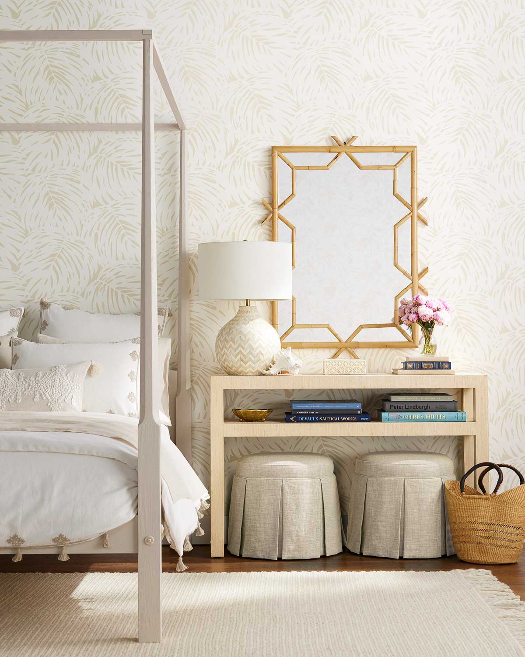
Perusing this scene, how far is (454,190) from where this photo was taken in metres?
3.52

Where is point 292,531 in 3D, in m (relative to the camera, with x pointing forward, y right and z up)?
(2.98, 0.14, -0.93)

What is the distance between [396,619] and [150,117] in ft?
6.29

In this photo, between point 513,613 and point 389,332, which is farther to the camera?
point 389,332

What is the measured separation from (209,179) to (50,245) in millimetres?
938

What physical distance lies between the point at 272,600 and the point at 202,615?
0.29 metres

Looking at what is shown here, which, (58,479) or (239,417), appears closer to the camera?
(58,479)

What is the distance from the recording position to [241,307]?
129 inches

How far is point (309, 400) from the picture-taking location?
3340mm

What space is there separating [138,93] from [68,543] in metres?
2.46

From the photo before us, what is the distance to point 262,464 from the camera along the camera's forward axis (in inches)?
119

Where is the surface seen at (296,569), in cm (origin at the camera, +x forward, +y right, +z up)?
(288, 15, -106)

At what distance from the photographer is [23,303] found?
140 inches

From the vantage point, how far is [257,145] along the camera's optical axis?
352 centimetres

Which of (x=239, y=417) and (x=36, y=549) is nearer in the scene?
(x=36, y=549)

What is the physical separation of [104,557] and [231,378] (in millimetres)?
1036

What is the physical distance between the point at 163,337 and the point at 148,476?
1494mm

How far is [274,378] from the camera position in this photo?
3102 mm

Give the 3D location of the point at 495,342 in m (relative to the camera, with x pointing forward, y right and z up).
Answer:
(3.50, 1.25, -0.07)

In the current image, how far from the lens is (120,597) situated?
2535mm

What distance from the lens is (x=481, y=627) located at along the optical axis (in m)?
2.21
